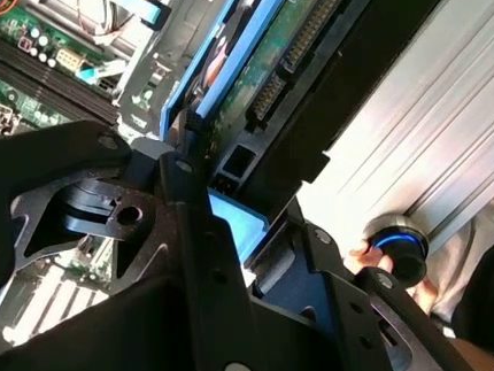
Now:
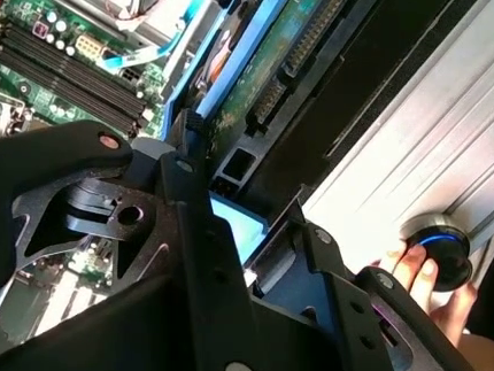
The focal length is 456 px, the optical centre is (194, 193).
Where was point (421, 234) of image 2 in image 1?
[381, 234]
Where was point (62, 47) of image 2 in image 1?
[45, 60]
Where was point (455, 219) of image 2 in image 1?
[414, 221]
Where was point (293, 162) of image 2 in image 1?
moved
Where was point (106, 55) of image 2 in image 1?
[83, 67]
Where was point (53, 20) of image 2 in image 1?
[36, 35]
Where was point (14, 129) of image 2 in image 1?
[3, 133]
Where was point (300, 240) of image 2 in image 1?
on the gripper
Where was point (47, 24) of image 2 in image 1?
[31, 39]
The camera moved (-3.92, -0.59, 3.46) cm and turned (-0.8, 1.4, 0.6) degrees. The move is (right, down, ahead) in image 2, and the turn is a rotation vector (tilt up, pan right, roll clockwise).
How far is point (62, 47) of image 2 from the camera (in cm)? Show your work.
Same point in image 1: (45, 60)
Lens distortion: small
With the camera's turn undone = (45, 60) rotated by (0.8, -1.4, -0.6) degrees = (30, 54)
Parallax in x = 30 − 62 = -32 px
Pixels from centre = 30 − 194 = -164 px
Depth = (focal length × move right − pixels from centre × move ahead) / parallax = (456 × (-3.92) − (-164) × 3.46) / (-32) = (-1787.52 − (-567.44)) / (-32) = -1220.08 / (-32) = 38.1 cm
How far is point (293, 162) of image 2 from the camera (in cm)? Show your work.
Same point in image 1: it moved, so can't triangulate
Depth by eye ≈ 12.8 cm
